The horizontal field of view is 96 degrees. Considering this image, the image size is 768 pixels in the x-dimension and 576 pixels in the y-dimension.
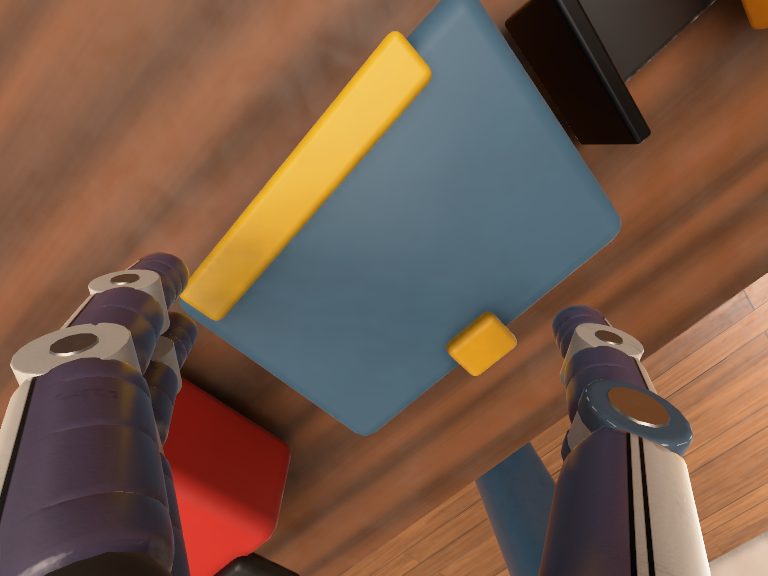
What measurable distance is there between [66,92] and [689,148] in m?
0.353

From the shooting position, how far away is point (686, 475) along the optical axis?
64 mm

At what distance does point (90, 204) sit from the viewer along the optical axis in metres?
0.196

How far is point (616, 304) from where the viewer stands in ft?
0.825

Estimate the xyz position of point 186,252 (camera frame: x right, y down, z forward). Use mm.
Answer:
(-121, -22, 211)

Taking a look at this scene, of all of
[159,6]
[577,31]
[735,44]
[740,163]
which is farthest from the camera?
[740,163]

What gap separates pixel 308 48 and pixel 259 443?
24.0 centimetres

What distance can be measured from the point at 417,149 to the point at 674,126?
18.0 cm

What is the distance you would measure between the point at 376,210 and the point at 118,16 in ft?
0.523

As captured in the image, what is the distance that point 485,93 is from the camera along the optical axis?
13.3 cm

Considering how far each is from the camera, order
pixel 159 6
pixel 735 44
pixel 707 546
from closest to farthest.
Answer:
pixel 159 6 → pixel 735 44 → pixel 707 546

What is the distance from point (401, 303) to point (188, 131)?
148 mm

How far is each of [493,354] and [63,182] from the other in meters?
0.250

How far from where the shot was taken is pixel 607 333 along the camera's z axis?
4.21 inches

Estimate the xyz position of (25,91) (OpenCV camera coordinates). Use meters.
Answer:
(-0.181, -0.099, 0.174)

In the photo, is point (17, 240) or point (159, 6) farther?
point (17, 240)

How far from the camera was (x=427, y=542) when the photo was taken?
5.394 feet

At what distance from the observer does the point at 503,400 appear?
0.277 metres

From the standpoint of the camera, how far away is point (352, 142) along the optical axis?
0.436ft

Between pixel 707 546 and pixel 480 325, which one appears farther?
pixel 707 546

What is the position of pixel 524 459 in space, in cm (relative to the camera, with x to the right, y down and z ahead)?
(31.8, 38.8, 77.8)

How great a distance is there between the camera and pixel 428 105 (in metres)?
0.133

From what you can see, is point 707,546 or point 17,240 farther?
point 707,546
